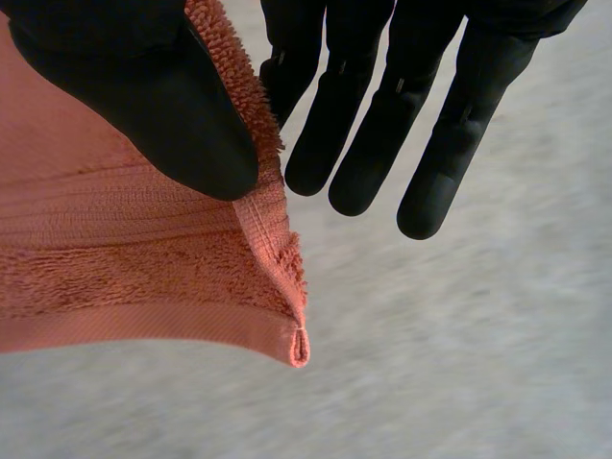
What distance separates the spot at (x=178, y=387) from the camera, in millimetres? approx. 522 millimetres
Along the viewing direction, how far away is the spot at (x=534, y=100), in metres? approx. 0.585 metres
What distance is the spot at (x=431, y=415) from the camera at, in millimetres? approx. 623 millimetres
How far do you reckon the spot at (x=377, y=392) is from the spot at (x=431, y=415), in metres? approx. 0.111 metres
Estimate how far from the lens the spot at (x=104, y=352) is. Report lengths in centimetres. approx. 49.5 centimetres
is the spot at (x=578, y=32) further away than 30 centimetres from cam yep
